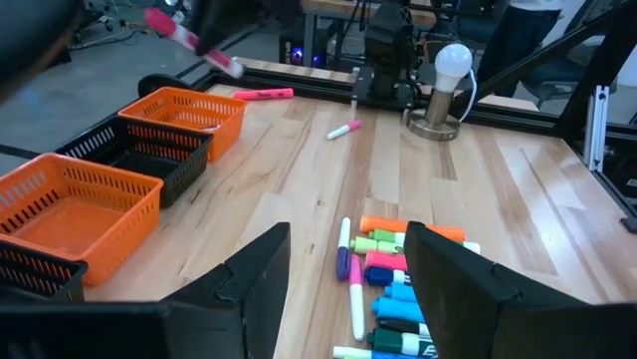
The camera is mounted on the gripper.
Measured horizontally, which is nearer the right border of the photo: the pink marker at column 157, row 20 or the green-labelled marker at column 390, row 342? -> the green-labelled marker
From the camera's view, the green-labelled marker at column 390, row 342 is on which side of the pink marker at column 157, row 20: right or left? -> right
